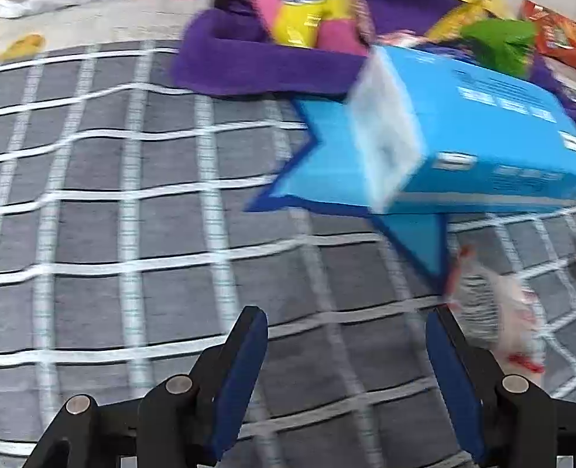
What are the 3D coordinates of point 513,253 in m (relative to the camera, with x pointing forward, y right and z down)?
(0.192, 0.138, 0.013)

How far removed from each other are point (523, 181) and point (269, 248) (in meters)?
0.14

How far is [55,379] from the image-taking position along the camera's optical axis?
0.12 m

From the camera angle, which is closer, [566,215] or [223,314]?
[223,314]

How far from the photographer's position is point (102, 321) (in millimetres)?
138

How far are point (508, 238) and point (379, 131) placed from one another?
0.11 m

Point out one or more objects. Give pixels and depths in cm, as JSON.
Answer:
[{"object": "purple towel", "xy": [260, 62], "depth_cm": 19.2}]

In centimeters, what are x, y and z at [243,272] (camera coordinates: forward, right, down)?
(16.1, -2.0, 1.7)

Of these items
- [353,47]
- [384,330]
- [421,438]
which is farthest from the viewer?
[353,47]

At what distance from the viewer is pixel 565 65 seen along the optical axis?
42.9 centimetres

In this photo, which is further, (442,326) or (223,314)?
(223,314)

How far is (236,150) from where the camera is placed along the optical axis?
194 mm

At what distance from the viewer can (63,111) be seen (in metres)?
0.19

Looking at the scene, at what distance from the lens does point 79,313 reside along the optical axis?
13.7 cm

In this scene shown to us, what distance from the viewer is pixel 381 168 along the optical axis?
0.598 feet

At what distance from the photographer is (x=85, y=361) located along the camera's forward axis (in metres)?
0.13

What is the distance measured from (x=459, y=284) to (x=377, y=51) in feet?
0.44

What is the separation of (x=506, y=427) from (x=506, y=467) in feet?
0.04
